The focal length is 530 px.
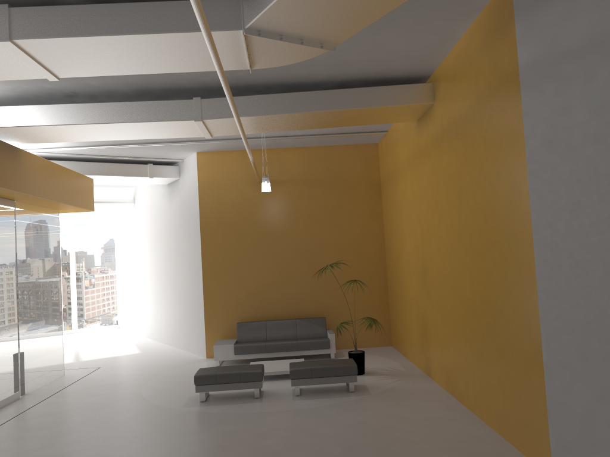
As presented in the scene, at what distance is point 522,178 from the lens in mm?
4826

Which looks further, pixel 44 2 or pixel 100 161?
pixel 100 161

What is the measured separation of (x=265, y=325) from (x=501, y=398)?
6.21 meters

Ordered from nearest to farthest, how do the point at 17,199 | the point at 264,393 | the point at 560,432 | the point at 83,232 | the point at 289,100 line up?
the point at 560,432
the point at 289,100
the point at 264,393
the point at 17,199
the point at 83,232

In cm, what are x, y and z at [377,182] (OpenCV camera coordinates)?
(161, -101, 1174)

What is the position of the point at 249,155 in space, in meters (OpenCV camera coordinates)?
(-0.90, -1.20, 8.60)

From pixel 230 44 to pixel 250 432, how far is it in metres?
4.37

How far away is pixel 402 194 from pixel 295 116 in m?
3.07

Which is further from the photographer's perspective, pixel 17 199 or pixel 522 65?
pixel 17 199

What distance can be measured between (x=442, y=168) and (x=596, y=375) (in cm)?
362

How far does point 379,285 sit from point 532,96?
7.37m

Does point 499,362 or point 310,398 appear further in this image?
point 310,398

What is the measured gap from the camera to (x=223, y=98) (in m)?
7.30

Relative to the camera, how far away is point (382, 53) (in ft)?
21.5

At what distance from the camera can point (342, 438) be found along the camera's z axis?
19.3 ft

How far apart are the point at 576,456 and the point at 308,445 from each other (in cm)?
263

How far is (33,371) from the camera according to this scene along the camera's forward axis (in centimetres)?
919

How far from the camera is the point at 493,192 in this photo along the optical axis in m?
5.50

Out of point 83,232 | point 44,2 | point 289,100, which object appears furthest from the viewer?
point 83,232

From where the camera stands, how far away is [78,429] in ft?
22.2

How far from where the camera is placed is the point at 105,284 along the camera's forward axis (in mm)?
18084

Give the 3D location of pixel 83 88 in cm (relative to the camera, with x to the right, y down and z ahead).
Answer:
(-300, -190, 716)

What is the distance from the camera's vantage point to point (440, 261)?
7535mm
